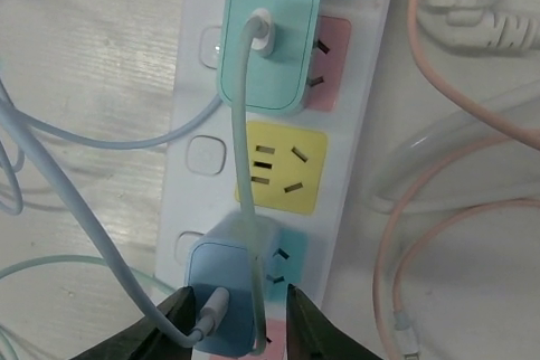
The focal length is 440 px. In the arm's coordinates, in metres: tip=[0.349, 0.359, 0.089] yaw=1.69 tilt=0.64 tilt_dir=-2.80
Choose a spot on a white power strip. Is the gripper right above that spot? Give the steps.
White power strip: at (199, 182)
Going straight down, the gripper lands at: (239, 299)
Error right in the picture ≈ -0.026 m
Error up in the picture ≈ 0.034 m
Picture right, in the arm's axes = (cos(yaw), sin(yaw)) = (cos(1.69), sin(1.69)) = (-0.119, 0.993)
Picture up, in the arm's axes = (-sin(yaw), cos(yaw)) = (-0.993, -0.119)
Move = error right * picture right + error up * picture up = -0.026 * (-0.119, 0.993) + 0.034 * (-0.993, -0.119) = (-0.031, -0.030) m
New position = tip + move = (0.349, 0.359) + (-0.031, -0.030) = (0.318, 0.329) m
Distance to move = sqrt((-0.031)^2 + (-0.030)^2) = 0.043 m
Lined up (within 0.02 m)? 0.043 >= 0.02, so no
